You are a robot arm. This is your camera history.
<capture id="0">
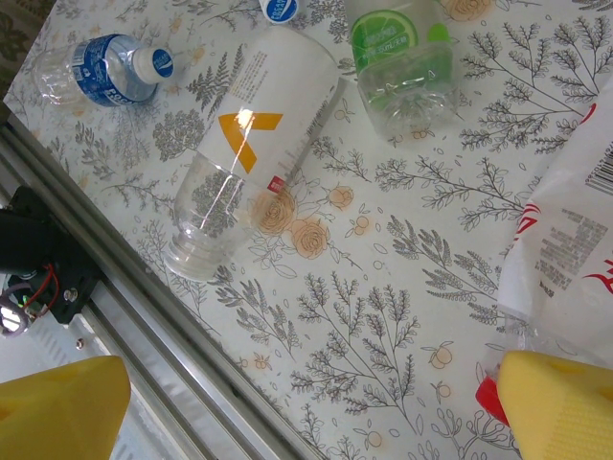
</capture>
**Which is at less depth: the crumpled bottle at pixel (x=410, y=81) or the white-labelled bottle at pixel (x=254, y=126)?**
the crumpled bottle

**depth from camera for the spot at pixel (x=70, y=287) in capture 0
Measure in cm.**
37.9 cm

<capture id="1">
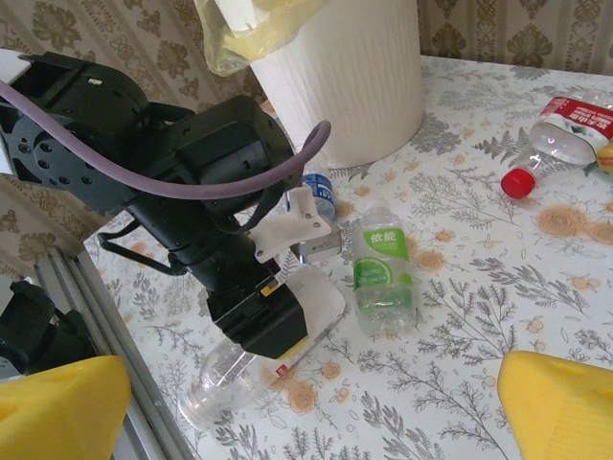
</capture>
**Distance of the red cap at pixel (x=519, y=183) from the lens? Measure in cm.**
40.2 cm

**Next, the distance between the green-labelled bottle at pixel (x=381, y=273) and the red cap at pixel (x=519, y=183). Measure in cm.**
18.7 cm

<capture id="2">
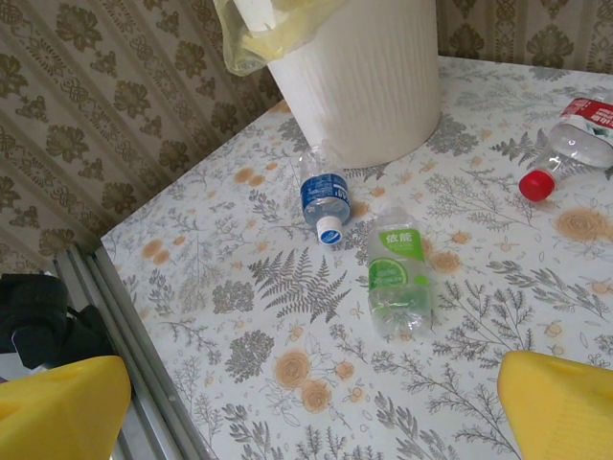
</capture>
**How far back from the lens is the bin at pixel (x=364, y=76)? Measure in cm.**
45.3 cm

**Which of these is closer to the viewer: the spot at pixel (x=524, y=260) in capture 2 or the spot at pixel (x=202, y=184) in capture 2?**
the spot at pixel (x=524, y=260) in capture 2

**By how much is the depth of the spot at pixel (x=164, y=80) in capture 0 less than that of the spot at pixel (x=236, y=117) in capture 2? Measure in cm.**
46.7 cm

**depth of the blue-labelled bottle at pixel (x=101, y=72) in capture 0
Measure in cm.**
33.8 cm

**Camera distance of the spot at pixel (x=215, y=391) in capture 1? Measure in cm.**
38.6 cm

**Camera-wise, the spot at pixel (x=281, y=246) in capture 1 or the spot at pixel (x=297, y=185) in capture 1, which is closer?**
the spot at pixel (x=297, y=185) in capture 1

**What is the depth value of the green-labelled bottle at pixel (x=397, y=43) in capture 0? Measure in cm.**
21.3 cm

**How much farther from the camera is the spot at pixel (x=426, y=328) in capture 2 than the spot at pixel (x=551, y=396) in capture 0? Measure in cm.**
29.5 cm

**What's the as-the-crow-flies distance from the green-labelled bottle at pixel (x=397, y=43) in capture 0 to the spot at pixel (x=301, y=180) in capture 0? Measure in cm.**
11.9 cm

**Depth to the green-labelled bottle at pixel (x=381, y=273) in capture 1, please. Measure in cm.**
36.0 cm

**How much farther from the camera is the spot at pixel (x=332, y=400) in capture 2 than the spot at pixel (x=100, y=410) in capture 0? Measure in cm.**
27.7 cm

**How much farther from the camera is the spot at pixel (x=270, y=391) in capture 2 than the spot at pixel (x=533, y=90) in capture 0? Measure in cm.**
15.8 cm

